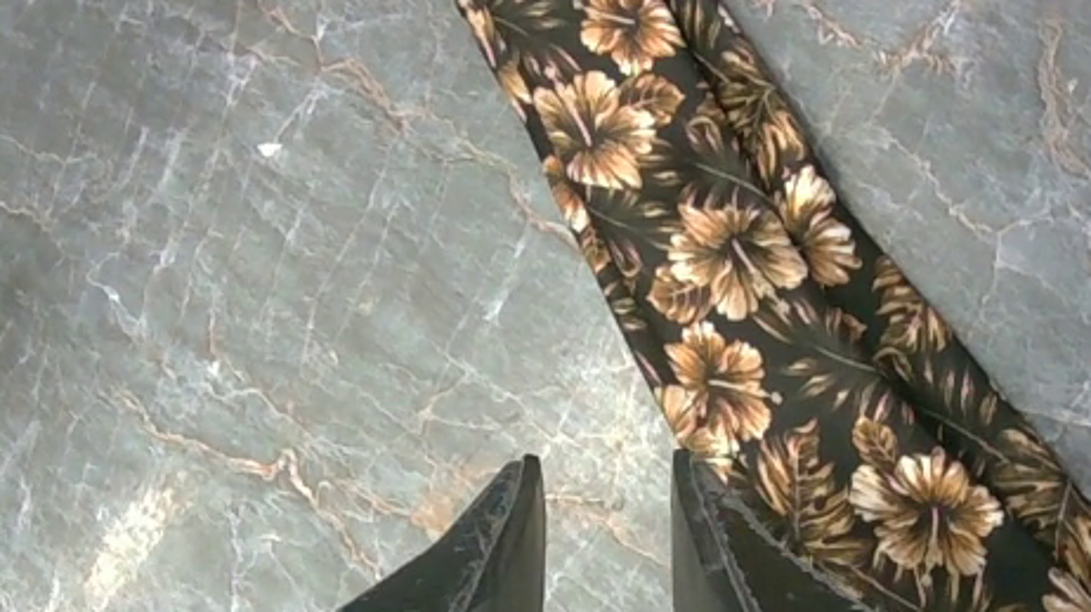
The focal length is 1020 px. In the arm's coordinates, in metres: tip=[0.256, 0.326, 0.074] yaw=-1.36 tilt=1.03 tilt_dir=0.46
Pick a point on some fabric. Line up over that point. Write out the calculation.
Fabric: at (818, 386)
Spot straight below the gripper: (730, 475)
Offset right in the picture: about 0.022 m
Offset up in the picture: about 0.016 m
Picture right, in the arm's axes = (cos(yaw), sin(yaw)) = (cos(-1.36), sin(-1.36)) = (0.209, -0.978)
Picture up, in the arm's axes = (-sin(yaw), cos(yaw)) = (0.978, 0.209)
Move = offset right * picture right + offset up * picture up = 0.022 * (0.209, -0.978) + 0.016 * (0.978, 0.209) = (0.020, -0.018) m
Goal = tip + move = (0.256, 0.326) + (0.020, -0.018) = (0.276, 0.308) m
Length of the move = sqrt(0.020^2 + (-0.018)^2) = 0.027 m
Lined up before moving (within 0.02 m)? 0.027 >= 0.02, so no
